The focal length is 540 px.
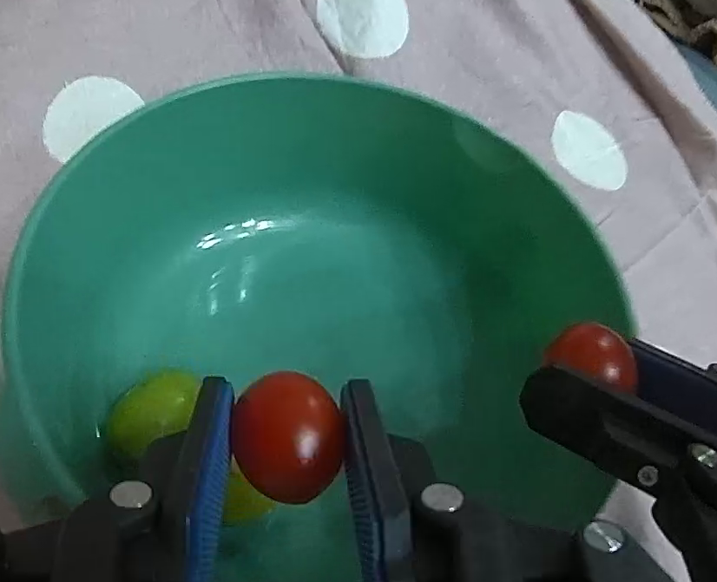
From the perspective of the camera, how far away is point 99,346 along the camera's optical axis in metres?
0.18

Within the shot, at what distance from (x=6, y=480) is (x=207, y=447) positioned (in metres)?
0.06

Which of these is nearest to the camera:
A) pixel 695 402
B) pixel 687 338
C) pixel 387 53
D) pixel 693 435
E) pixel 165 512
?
pixel 165 512

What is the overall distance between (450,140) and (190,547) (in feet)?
0.63

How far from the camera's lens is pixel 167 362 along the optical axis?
0.651 ft

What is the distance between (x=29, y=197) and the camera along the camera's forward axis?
0.23 metres

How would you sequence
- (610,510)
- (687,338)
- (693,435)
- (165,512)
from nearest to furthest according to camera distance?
(165,512) < (693,435) < (610,510) < (687,338)

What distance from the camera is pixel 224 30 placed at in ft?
1.03

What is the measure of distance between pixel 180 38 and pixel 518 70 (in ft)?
0.78

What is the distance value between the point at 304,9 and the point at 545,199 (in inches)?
8.76

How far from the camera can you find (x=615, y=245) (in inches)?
12.44

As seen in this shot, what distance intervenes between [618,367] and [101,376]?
167 millimetres

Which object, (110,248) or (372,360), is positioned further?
(372,360)

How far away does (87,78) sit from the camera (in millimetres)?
275

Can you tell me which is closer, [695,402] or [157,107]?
[695,402]

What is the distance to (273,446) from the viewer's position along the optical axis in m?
0.10

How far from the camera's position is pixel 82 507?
0.07 metres

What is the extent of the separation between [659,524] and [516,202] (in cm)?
15.1

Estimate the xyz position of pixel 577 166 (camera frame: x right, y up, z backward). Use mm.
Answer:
(157, 85, -349)

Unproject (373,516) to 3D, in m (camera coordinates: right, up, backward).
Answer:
(0.003, -0.035, -0.077)

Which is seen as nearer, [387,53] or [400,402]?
[400,402]

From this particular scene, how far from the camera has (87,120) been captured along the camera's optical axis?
27.2cm

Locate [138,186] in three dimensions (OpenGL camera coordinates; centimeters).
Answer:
(-8.3, 3.9, -18.6)
